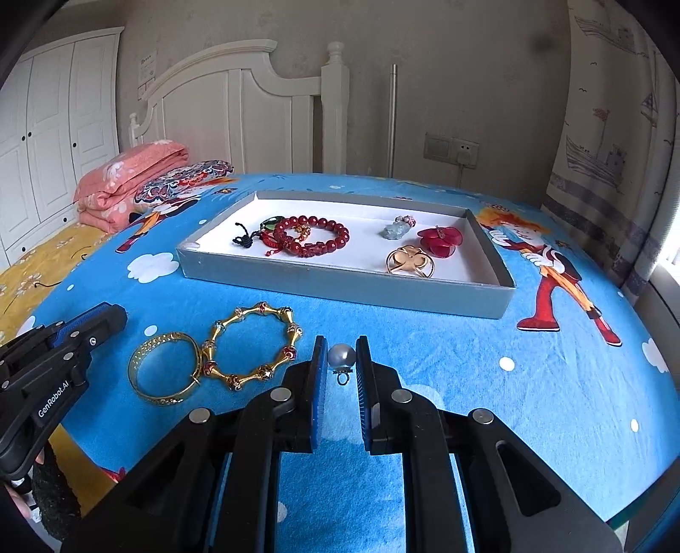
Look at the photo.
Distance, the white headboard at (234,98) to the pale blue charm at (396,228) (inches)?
~39.3 inches.
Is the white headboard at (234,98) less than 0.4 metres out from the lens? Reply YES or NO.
NO.
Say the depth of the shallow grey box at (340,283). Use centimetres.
~19.1 centimetres.
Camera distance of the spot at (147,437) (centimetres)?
~10.0 centimetres.
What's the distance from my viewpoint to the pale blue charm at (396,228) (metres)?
~0.279 metres.
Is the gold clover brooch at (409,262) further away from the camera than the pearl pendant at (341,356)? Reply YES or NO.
YES.
